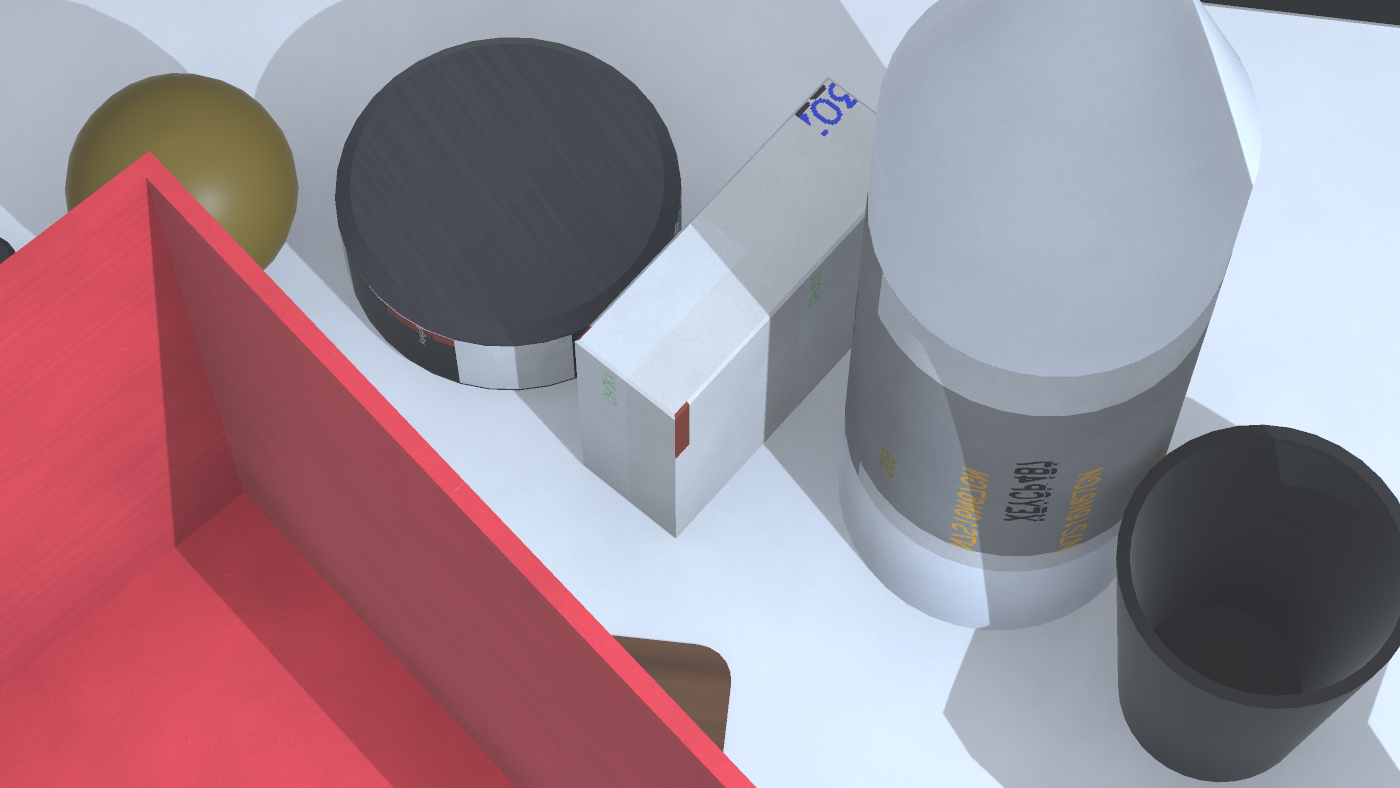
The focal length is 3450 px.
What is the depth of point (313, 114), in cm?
89.2
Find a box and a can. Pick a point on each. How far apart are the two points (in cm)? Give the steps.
Box: at (731, 317), depth ≈ 78.7 cm
Can: at (503, 207), depth ≈ 84.2 cm
Gap across the image ≈ 6.2 cm
Depth gap = 84.2 - 78.7 = 5.5 cm
Distance = sqrt(gap across the image^2 + depth gap^2) = sqrt(6.2^2 + 5.5^2) = 8.3 cm
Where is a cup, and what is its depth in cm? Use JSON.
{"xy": [1252, 596], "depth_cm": 82.7}
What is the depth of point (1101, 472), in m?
0.752
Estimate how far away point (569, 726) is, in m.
0.719
